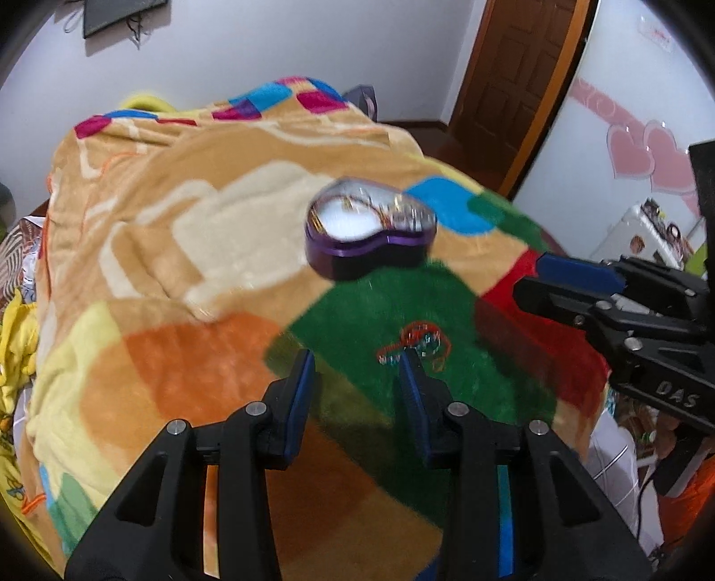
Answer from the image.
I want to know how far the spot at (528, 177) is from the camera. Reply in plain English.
In camera coordinates, the spot at (528, 177) has a depth of 38.6 inches.
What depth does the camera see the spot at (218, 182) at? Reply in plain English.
From where the picture was taken, the spot at (218, 182) is about 9.6 inches away.
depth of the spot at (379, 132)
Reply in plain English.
Relative to the camera, the spot at (379, 132) sits at a depth of 18.8 inches.
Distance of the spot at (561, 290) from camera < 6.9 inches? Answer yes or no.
Yes
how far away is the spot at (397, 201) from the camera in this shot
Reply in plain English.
The distance from the camera to the spot at (397, 201) is 8.9 inches.
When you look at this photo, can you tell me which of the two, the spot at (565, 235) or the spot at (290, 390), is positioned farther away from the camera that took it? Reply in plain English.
Of the spot at (565, 235) and the spot at (290, 390), the camera is farther from the spot at (565, 235).
